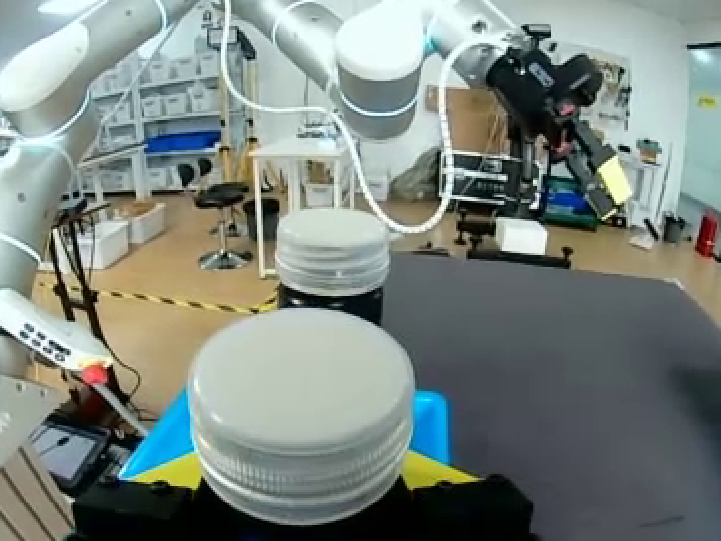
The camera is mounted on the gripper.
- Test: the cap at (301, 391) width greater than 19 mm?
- yes
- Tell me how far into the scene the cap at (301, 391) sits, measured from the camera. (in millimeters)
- 75 mm
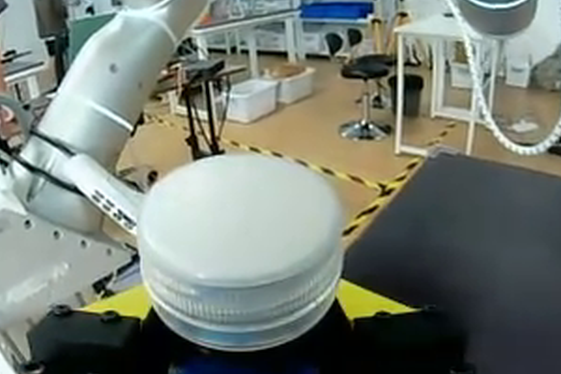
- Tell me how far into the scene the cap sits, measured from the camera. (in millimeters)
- 74 mm
